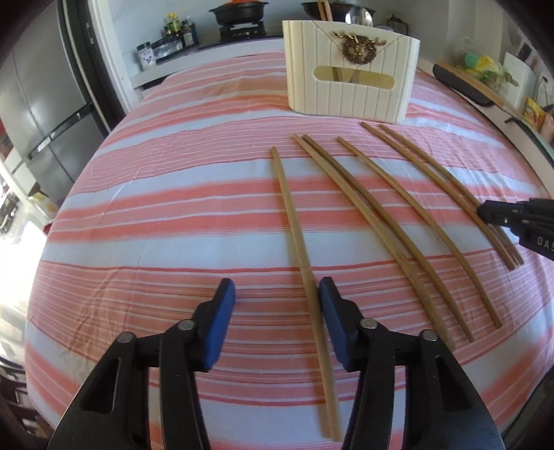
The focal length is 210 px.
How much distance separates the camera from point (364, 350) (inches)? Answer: 2.5 inches
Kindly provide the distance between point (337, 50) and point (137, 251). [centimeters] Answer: 27.3 centimeters
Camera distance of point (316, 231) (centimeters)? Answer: 14.4 centimeters
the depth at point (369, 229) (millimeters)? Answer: 141 millimeters
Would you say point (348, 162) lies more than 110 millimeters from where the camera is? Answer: Yes
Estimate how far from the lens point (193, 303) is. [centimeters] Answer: 12.1 centimeters
